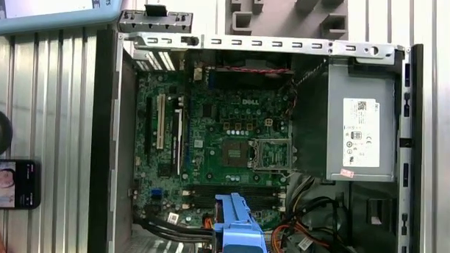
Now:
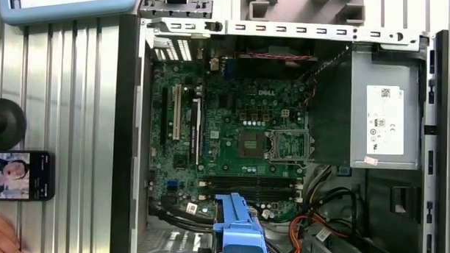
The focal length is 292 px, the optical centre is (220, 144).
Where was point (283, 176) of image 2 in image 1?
[267, 185]
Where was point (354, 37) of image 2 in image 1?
[330, 50]
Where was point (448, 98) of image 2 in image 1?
[422, 111]
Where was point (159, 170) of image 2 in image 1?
[143, 179]
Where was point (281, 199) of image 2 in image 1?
[264, 208]
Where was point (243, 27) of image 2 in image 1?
[219, 41]
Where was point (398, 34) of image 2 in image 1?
[374, 47]
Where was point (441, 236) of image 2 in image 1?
[415, 248]
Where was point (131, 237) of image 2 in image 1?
[108, 249]
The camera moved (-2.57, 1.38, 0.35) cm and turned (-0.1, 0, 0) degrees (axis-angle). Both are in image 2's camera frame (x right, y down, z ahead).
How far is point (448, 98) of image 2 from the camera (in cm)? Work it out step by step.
Match in image 1: (422, 111)
Lens distortion: small
Without the rotation = (422, 111) rotated by (0.1, 0, 0) degrees = (422, 110)
Disparity in x = 422 − 448 = -26 px
Pixels from centre = 422 − 220 = 202 px
Depth = (focal length × move right − pixels from centre × move ahead) / disparity = (292 × (-2.57) − 202 × 0.35) / (-26) = (-750.44 − 70.7) / (-26) = -821.14 / (-26) = 31.6 cm
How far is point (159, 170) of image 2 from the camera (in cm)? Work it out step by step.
Match in image 1: (143, 179)
Lens distortion: small
Without the rotation = (143, 179) rotated by (0.1, 0, 0) degrees = (143, 178)
Disparity in x = 143 − 159 = -16 px
Pixels from centre = 143 − 220 = -77 px
Depth = (focal length × move right − pixels from centre × move ahead) / disparity = (292 × (-2.57) − (-77) × 0.35) / (-16) = (-750.44 − (-26.95)) / (-16) = -723.49 / (-16) = 45.2 cm
